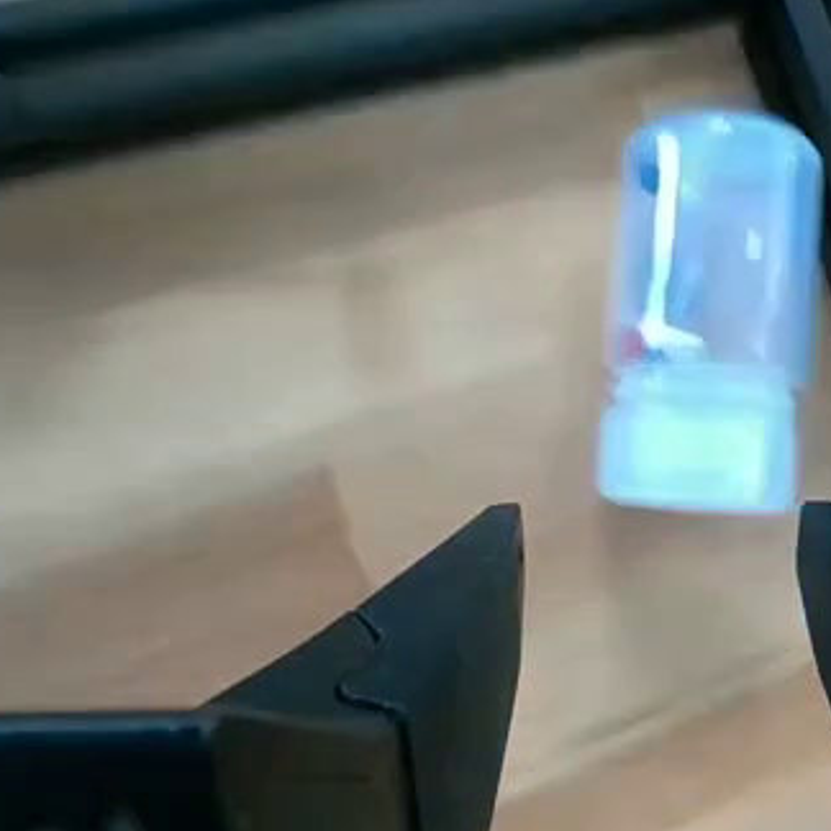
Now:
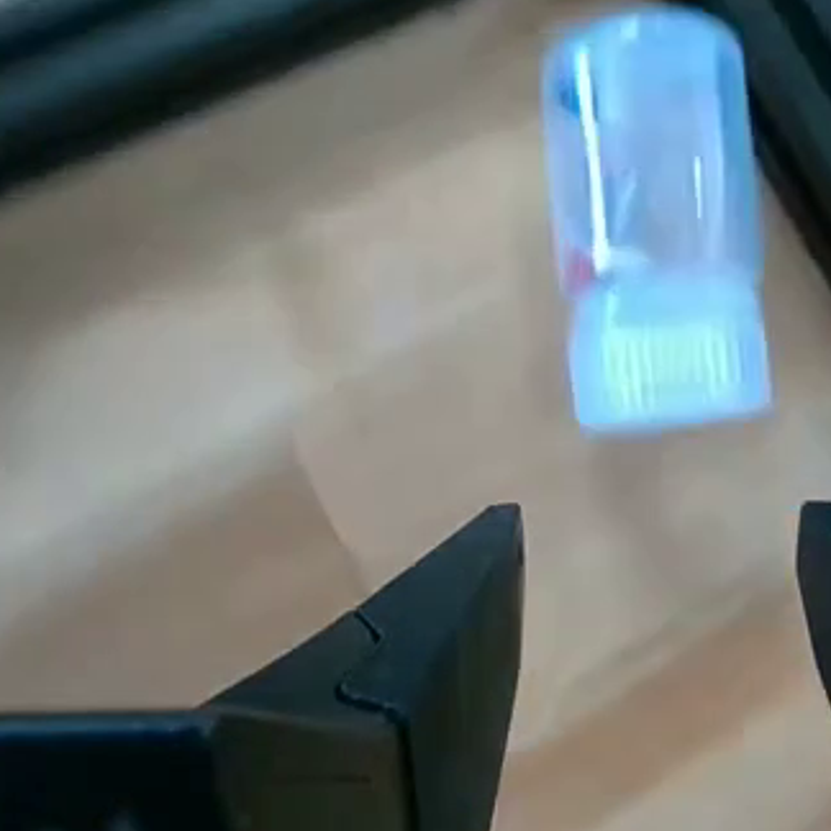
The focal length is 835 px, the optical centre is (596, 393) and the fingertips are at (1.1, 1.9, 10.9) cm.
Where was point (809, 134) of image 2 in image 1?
out of view
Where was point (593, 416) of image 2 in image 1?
[615, 488]
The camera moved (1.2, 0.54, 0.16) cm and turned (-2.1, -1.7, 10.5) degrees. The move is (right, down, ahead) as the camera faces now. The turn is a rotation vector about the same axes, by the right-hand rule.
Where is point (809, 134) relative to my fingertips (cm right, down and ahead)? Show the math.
Match in image 1: out of view, so can't triangulate
Estimated depth ≈ 14.6 cm
Right of the camera = (x - centre x) × depth / focal length = (809 - 596) × 14.6 / 835 = 3.7 cm
Down from the camera = (y - centre y) × depth / focal length = (134 - 393) × 14.6 / 835 = -4.5 cm
From the fingertips = (right, down, depth) - fingertips = (3.7, -4.5, 14.6) - (1.1, 1.9, 10.9) = (2.6, -6.4, 3.7) cm
If I closed now, would that point be between the fingertips? no
